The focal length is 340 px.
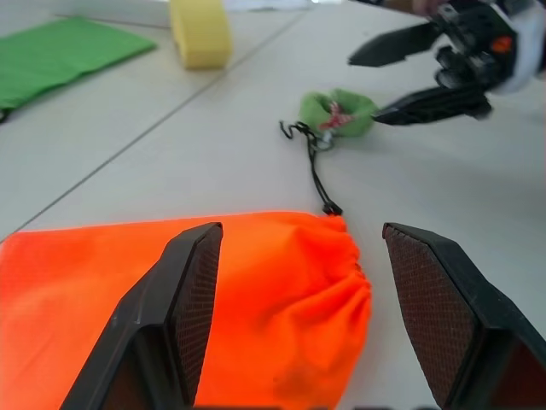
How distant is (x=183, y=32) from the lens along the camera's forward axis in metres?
0.339

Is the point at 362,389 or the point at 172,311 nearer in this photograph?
the point at 172,311

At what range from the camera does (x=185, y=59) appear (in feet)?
1.182

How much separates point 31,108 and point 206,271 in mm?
318

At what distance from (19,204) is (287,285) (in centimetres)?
18.9

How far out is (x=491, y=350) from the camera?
0.061 m

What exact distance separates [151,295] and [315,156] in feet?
0.759

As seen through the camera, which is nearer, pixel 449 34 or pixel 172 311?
pixel 172 311

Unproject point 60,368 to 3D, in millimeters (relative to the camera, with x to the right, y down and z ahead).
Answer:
(-87, 66, 136)

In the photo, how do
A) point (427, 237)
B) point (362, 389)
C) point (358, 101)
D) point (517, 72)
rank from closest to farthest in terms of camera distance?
point (427, 237) < point (362, 389) < point (517, 72) < point (358, 101)

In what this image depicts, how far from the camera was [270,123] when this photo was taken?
1.015 feet

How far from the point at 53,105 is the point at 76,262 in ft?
0.690

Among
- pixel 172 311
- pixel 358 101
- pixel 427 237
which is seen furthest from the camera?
pixel 358 101

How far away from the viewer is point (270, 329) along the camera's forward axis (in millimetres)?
157

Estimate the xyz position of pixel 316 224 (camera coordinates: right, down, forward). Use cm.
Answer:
(2.5, 1.0, 20.1)

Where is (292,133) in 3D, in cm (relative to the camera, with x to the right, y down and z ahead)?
(1.7, -6.5, 29.9)

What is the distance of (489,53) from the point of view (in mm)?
229

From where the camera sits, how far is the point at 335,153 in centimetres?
28.6

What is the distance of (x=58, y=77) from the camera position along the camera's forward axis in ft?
1.100

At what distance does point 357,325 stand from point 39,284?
0.157m

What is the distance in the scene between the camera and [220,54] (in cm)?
36.6

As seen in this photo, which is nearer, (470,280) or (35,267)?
(470,280)

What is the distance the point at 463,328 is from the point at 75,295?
0.161 metres
